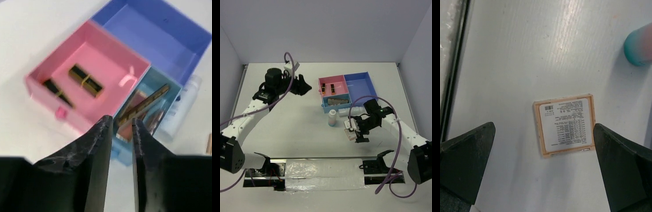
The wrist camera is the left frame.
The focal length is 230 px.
Operator: How far does the TCP still need to travel forward to reach the level of the long brown palette @ (144,104)? Tell me briefly.
Robot: Something like 159 mm.
Operator: How far sideways must you move the gripper to be aligned with the long brown palette @ (144,104)? Tell me briefly.
Robot: About 30 mm to the right, I think.
